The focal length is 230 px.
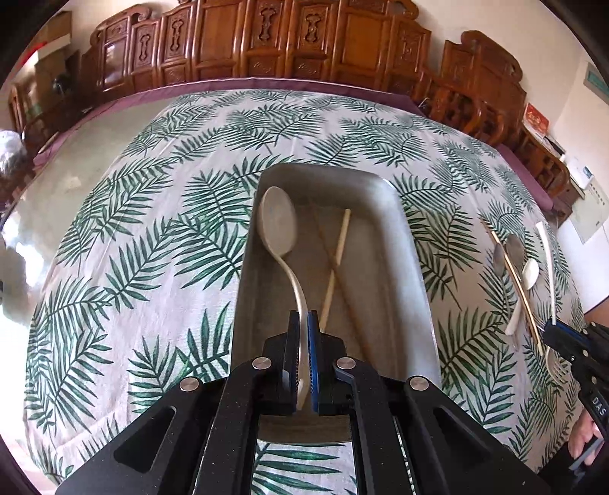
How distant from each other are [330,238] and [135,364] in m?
0.207

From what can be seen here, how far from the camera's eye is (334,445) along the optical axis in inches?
4.98

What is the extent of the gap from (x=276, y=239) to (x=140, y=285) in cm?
13.2

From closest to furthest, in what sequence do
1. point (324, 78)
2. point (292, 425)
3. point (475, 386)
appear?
point (292, 425) → point (475, 386) → point (324, 78)

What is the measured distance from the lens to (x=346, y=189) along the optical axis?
213mm

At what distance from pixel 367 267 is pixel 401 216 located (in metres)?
0.056

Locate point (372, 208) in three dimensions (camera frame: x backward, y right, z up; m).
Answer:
(-0.224, 0.068, 0.051)

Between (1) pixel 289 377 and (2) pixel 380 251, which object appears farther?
(2) pixel 380 251

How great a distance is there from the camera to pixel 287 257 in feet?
0.667

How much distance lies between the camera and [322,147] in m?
0.308

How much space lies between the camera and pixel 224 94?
42.1 cm

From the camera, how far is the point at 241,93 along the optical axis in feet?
1.401

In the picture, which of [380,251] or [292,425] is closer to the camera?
[292,425]

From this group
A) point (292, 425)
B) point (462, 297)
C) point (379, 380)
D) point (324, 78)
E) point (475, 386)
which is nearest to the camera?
point (379, 380)

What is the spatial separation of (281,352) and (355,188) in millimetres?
171

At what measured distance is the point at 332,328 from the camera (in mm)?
176

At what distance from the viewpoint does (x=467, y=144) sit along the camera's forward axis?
44.7 centimetres

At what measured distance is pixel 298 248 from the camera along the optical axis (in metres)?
0.210

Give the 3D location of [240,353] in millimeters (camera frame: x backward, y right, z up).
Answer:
(-130, -39, -57)

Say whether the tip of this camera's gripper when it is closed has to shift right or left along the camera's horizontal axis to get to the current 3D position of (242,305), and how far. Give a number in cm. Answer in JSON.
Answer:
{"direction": "left", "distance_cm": 3.9}

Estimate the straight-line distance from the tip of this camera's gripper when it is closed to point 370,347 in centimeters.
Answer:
7.4

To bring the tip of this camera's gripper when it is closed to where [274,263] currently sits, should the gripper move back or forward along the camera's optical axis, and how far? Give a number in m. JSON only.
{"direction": "forward", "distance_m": 0.068}

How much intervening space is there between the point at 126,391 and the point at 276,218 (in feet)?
0.638

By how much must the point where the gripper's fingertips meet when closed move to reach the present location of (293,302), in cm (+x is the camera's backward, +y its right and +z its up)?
(-5.4, -0.8, 0.0)

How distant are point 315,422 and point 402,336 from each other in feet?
0.304

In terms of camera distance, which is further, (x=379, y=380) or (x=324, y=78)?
(x=324, y=78)

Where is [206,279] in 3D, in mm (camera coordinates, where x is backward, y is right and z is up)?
(-186, -82, -17)
